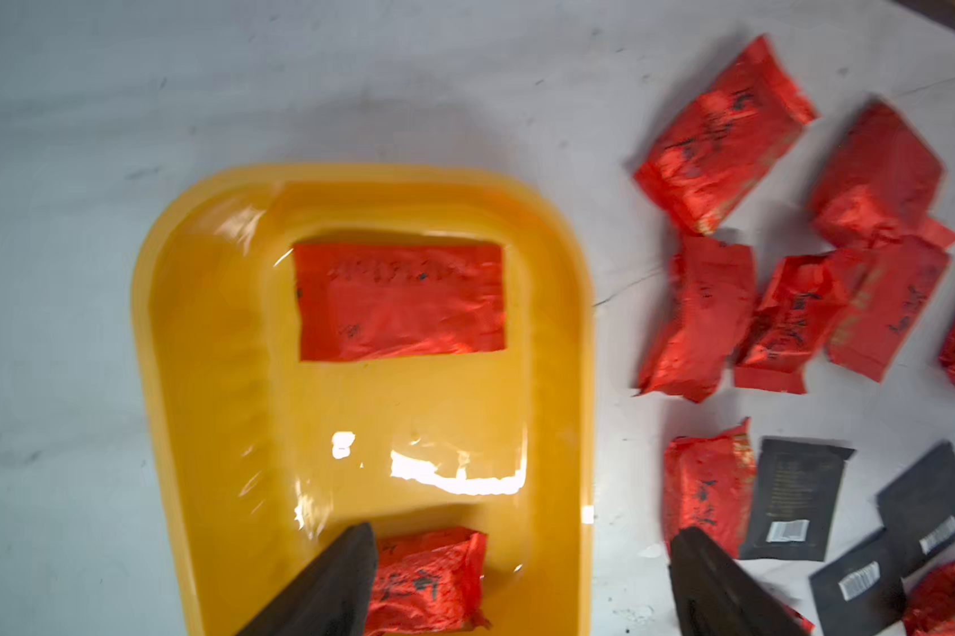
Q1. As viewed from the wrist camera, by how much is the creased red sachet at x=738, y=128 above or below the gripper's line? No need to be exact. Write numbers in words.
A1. up nine centimetres

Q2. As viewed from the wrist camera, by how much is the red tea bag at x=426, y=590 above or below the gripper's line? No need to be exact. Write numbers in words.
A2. down twelve centimetres

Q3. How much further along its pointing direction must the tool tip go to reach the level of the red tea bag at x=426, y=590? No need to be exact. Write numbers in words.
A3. six centimetres

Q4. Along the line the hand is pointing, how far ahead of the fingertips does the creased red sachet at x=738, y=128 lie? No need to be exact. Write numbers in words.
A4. sixteen centimetres

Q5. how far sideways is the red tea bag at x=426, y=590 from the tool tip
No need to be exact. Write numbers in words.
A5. left five centimetres

